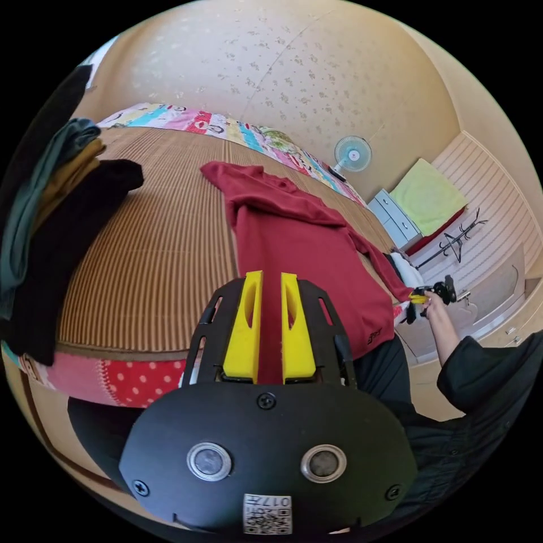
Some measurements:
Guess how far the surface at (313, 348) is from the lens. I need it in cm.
The surface at (313, 348) sits about 7.1 centimetres away.
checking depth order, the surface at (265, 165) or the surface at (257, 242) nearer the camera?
That's the surface at (257, 242).
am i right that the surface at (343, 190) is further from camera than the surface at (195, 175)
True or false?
True
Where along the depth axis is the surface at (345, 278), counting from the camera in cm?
39.5 centimetres or so.
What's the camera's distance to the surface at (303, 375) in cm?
It's roughly 6.0 centimetres from the lens.
